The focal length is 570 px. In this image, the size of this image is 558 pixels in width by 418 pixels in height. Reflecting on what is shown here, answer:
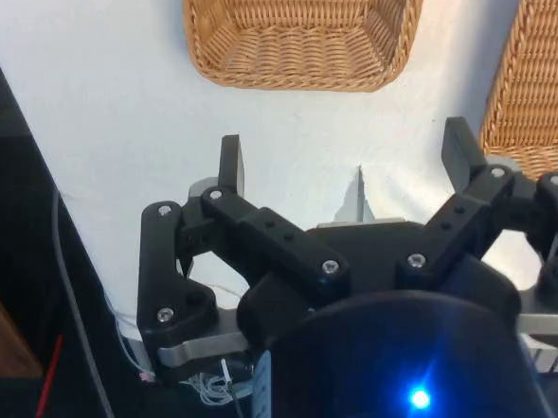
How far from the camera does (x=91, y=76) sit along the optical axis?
60.9cm

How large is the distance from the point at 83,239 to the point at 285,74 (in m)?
0.409

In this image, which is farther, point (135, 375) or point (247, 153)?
point (135, 375)

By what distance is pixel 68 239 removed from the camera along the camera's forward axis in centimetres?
128.4

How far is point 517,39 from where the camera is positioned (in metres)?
0.506

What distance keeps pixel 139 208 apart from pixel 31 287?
586 mm

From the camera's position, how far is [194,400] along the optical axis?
1100mm

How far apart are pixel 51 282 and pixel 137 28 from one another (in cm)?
80.0

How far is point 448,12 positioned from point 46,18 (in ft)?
1.269

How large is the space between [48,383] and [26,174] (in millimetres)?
487

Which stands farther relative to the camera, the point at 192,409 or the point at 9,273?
the point at 9,273

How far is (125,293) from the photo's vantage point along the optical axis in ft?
2.895

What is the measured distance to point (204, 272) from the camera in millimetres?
845

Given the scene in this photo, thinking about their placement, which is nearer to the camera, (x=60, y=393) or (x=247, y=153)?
(x=247, y=153)

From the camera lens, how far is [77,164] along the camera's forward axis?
69.5cm

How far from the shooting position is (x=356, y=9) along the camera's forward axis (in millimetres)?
544

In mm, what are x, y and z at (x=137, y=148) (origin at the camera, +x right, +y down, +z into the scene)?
(-166, -72, 677)

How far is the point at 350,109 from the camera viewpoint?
2.093 feet

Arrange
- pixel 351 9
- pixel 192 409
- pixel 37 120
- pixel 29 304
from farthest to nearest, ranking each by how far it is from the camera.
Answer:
1. pixel 29 304
2. pixel 192 409
3. pixel 37 120
4. pixel 351 9

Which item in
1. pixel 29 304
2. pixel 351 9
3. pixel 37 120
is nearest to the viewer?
pixel 351 9

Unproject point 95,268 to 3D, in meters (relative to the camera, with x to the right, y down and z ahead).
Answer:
(-0.267, 0.086, 0.838)

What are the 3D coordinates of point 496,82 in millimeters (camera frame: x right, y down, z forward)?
(203, -118, 545)

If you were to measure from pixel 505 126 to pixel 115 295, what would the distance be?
1.974 feet
